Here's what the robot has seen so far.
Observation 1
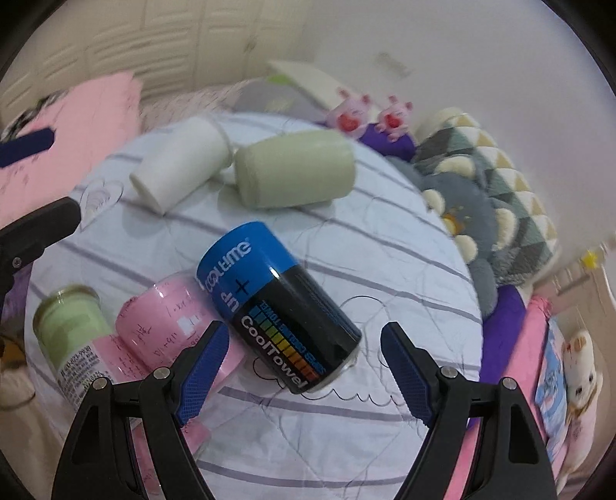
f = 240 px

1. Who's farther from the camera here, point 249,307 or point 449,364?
Point 449,364
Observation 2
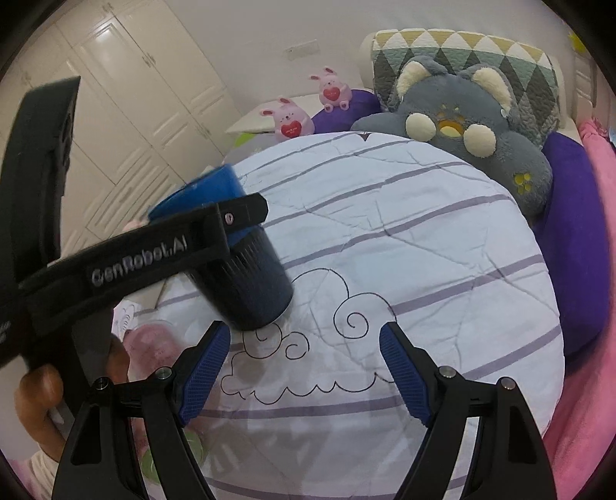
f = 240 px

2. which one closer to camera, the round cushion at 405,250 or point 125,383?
Point 125,383
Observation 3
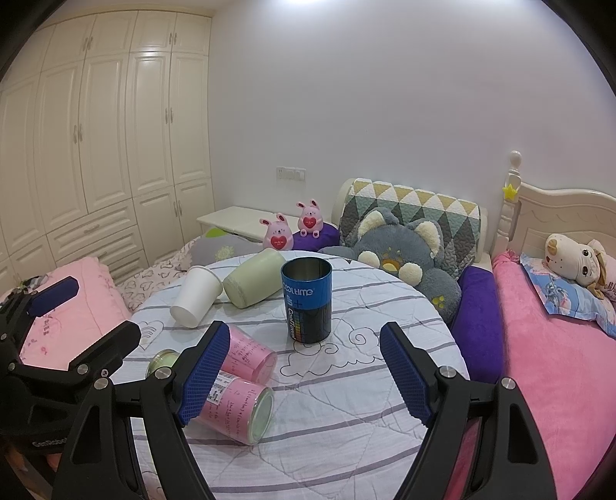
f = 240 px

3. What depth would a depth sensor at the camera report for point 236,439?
Approx. 17.4 cm
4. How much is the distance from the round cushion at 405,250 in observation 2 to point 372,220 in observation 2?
Approx. 4.3 cm
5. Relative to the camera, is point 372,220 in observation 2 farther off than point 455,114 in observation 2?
No
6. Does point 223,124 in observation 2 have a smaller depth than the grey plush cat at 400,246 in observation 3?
No
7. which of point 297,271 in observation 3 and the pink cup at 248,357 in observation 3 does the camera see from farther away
Point 297,271 in observation 3
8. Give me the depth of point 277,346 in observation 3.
Approx. 32.2 cm
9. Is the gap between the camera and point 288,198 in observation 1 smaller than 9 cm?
No
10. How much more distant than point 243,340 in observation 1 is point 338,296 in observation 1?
Approx. 6.7 cm
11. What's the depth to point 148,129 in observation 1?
Approx. 80.0 cm
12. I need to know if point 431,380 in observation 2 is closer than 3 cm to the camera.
No
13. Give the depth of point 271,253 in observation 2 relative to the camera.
Approx. 15.5 cm
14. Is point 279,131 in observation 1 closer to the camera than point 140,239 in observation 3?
Yes
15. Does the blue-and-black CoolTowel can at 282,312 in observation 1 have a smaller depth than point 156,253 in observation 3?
Yes
